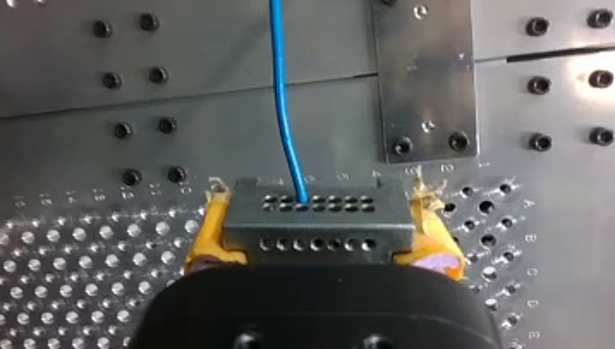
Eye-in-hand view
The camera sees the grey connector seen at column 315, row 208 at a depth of 12 centimeters.
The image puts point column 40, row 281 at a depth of 36 centimeters.
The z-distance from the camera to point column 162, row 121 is 31 centimeters.
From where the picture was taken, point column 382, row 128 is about 29 centimeters away.
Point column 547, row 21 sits 26 centimeters from the camera.
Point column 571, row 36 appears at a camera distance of 26 centimeters.
